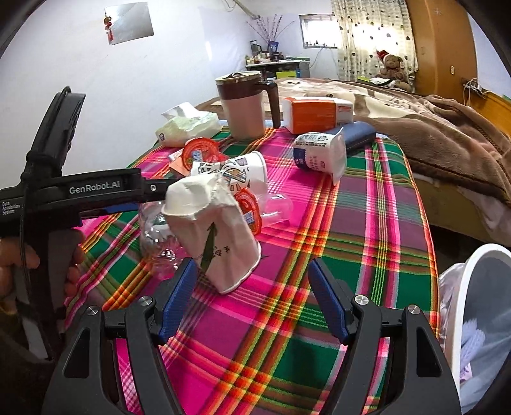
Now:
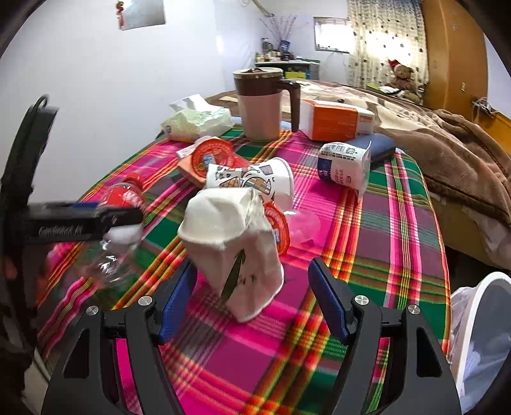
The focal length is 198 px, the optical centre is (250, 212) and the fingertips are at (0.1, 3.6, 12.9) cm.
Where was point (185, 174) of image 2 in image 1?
[178, 174]
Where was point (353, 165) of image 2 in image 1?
[325, 151]
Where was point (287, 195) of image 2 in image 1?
[261, 182]
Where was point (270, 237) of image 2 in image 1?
[235, 211]
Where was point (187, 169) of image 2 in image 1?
[180, 170]
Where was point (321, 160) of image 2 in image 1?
[296, 150]
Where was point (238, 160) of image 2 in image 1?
[222, 157]
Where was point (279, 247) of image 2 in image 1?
[255, 226]
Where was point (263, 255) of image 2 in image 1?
[231, 227]
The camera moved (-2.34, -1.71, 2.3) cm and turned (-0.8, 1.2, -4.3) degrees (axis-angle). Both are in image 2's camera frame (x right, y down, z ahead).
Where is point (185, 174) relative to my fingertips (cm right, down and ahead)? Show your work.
Same point in image 1: (178, 174)
Lens distortion: too large to triangulate
Depth ≈ 22.1 cm
Right of the camera ≈ -7.6 cm
Down from the camera ≈ -4.5 cm
From the fingertips = (right, down, depth) - fingertips = (-7.6, -4.5, 22.1) - (0.1, 3.6, 12.9) = (-7.7, -8.1, 9.2) cm
Between the fingers? no
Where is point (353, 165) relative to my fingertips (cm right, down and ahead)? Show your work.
Same point in image 1: (325, 151)
Lens distortion: too large to triangulate
Depth ≈ 18.6 cm
Right of the camera ≈ 11.0 cm
Down from the camera ≈ -4.9 cm
From the fingertips = (right, down, depth) - fingertips = (11.0, -4.9, 18.6) - (0.1, 3.6, 12.9) = (10.9, -8.5, 5.7) cm
Between the fingers? no
